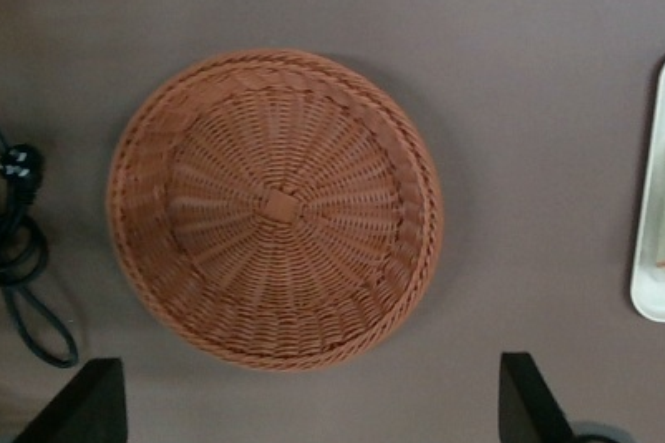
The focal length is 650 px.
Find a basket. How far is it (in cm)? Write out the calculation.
Pixel: (276, 201)
Endpoints: (108, 209), (441, 209)
Apparent size = 441 − 108 = 333 px
Real size ≈ 28.9 cm
Depth = focal length × real size / apparent size = 650 × 28.9 / 333 = 56.4 cm
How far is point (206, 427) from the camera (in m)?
0.670
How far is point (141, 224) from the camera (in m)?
0.579
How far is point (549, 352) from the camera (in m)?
0.641
